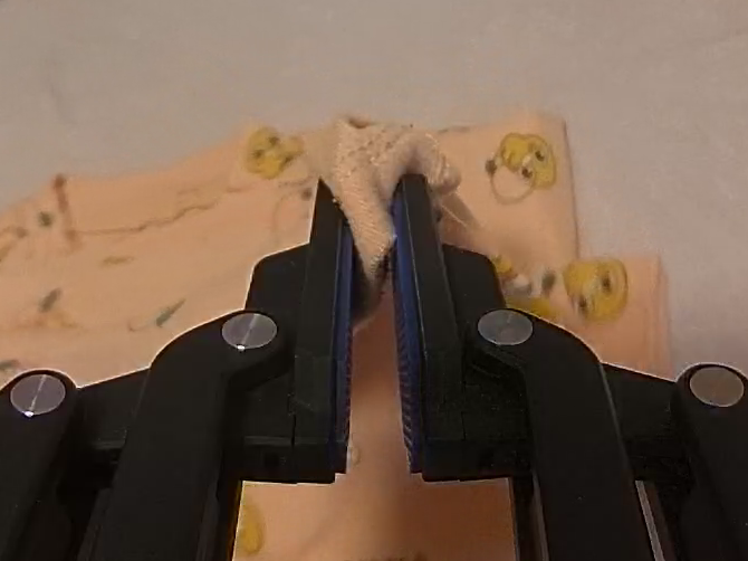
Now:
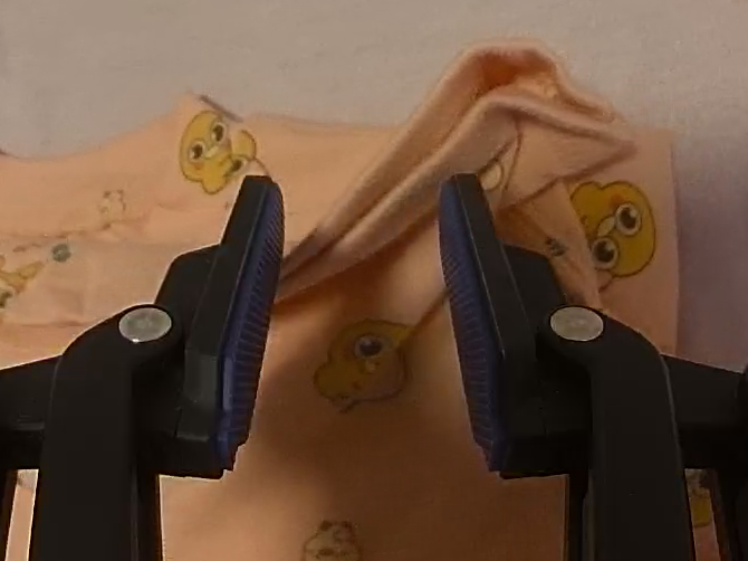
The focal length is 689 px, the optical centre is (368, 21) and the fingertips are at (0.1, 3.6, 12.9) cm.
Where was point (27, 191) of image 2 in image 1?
[111, 199]
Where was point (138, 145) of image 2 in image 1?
[216, 165]
